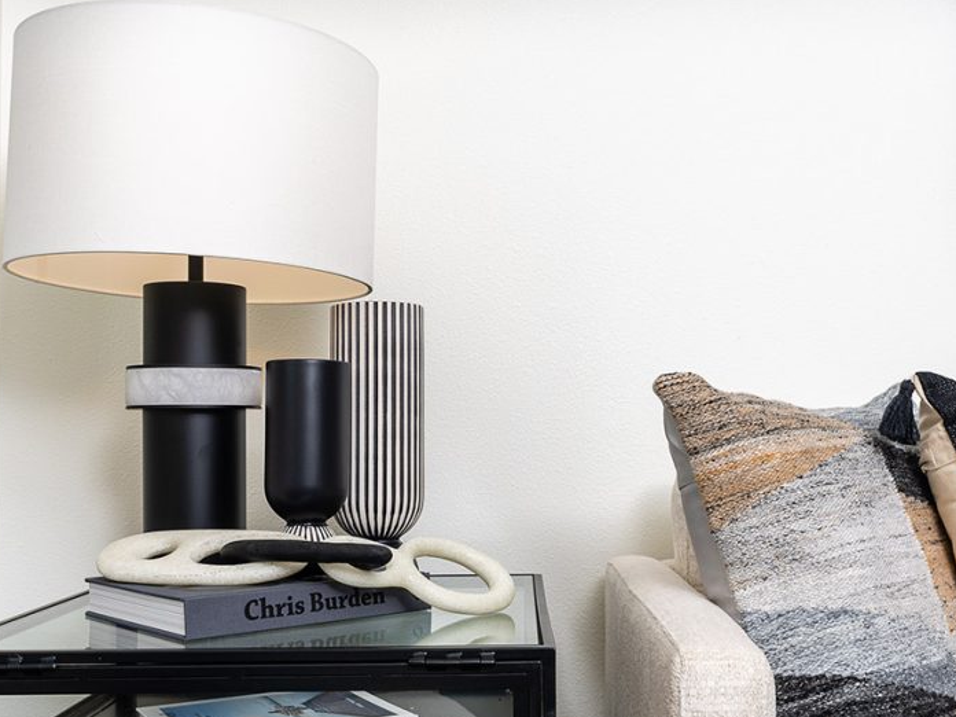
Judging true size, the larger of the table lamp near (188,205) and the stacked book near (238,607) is the table lamp.
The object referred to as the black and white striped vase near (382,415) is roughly 1 foot long.
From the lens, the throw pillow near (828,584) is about 4 feet away.
